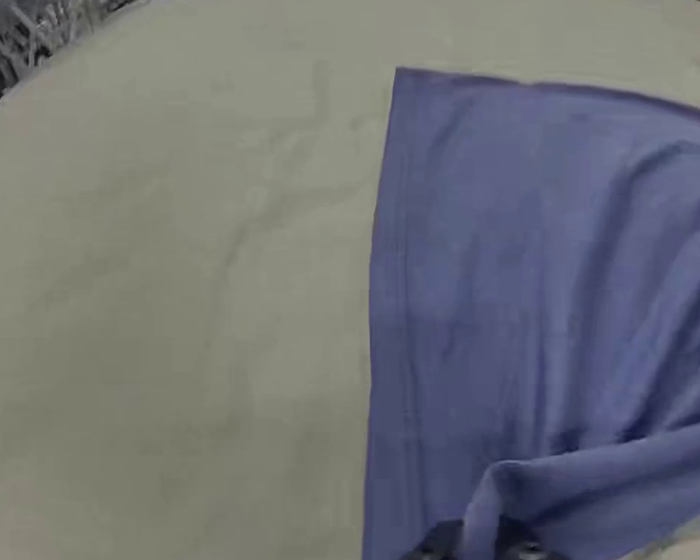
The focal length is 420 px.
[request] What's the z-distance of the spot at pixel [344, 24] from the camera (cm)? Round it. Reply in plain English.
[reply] As far as I can tell, the spot at pixel [344, 24] is 50 centimeters from the camera.
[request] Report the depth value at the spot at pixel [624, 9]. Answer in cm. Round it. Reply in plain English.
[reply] In this image, the depth of the spot at pixel [624, 9] is roughly 61 centimeters.
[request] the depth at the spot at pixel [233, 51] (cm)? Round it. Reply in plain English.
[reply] The camera is separated from the spot at pixel [233, 51] by 48 centimeters.
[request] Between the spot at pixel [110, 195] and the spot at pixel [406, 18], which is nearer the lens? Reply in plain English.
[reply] Between the spot at pixel [406, 18] and the spot at pixel [110, 195], the lens is nearest to the spot at pixel [110, 195].
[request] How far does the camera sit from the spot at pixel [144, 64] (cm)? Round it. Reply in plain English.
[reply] In camera coordinates, the spot at pixel [144, 64] has a depth of 53 centimeters.
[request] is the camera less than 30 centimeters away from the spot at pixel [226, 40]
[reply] No
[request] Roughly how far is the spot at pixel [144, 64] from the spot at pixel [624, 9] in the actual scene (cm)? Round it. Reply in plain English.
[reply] The distance of the spot at pixel [144, 64] from the spot at pixel [624, 9] is about 84 centimeters.
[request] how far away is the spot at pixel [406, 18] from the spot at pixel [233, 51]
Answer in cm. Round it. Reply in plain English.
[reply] Going straight from the spot at pixel [233, 51] to the spot at pixel [406, 18] covers 22 centimeters.
